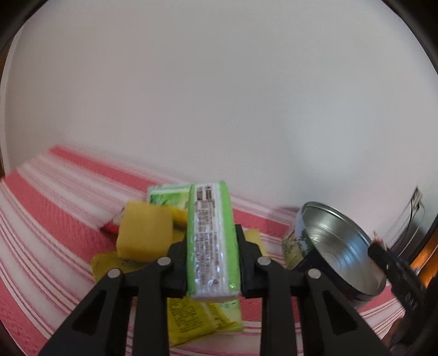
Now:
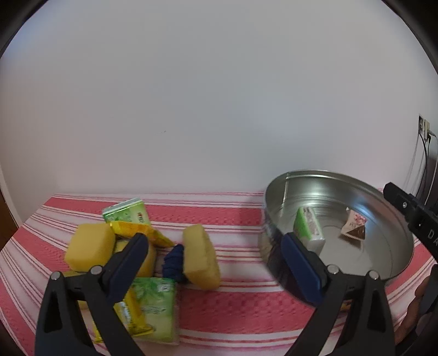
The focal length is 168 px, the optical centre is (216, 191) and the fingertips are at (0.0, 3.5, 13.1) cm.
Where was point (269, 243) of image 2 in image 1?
[301, 255]
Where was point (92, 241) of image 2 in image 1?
[154, 227]
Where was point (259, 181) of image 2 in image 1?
[281, 199]
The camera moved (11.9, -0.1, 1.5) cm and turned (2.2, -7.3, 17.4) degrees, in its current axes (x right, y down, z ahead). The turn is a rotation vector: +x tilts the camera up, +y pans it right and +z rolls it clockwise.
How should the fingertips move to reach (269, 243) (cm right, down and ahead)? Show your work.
In image 1: (301, 255)
Lens distortion: too large to triangulate
Depth ≈ 18.1 cm
Right of the camera ≈ 6.2 cm
Down from the camera ≈ 5.9 cm
Offset = (right, down, depth) − fingertips = (6.2, 5.9, 18.1) − (0.0, 3.5, 13.1) = (6.2, 2.4, 5.0) cm
Is that point where the fingertips would close? no
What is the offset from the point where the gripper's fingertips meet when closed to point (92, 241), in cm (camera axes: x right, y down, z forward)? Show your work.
In image 1: (154, 227)
Lens distortion: too large to triangulate
Depth ≈ 15.5 cm
Right of the camera ≈ -14.8 cm
Down from the camera ≈ 5.9 cm
Offset = (right, down, depth) − fingertips = (-14.8, 5.9, 15.5) − (0.0, 3.5, 13.1) = (-14.8, 2.4, 2.4) cm
Is that point where the fingertips would close? no
